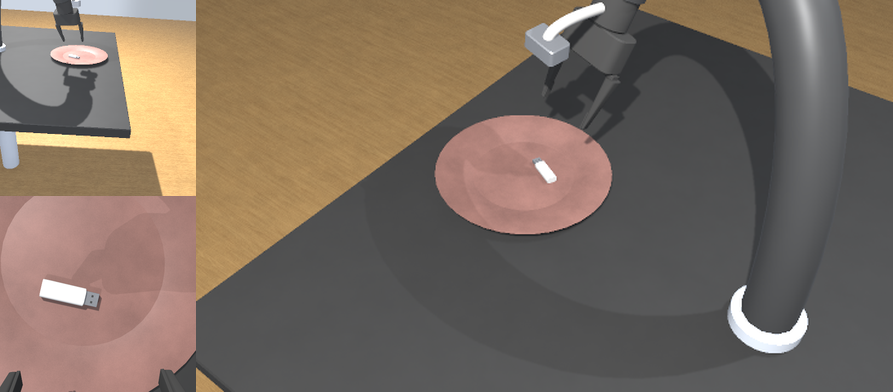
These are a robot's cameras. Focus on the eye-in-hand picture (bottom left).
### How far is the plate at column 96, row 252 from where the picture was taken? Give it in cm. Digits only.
21

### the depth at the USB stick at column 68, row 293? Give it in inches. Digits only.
8

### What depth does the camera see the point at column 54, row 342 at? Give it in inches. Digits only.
8

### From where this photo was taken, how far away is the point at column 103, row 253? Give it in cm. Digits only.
21

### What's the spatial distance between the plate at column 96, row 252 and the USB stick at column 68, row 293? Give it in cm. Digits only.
4

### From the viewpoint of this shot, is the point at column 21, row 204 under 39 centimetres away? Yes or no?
yes

